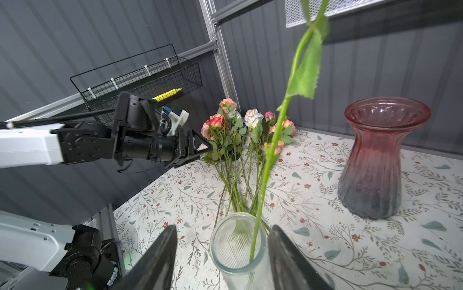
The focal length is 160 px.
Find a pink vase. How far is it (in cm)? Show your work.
Location: (381, 119)
Edges: (354, 212), (393, 97)
Size in pixels = √((393 - 354)² + (212 - 97)²) = 121 px
Physical size ≈ 22.2 cm
Depth = focal length · physical size / size in pixels = 160 · 22.2 / 121 = 29.4 cm
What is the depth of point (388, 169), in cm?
27.5
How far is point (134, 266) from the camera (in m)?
0.06
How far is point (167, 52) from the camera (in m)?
0.67
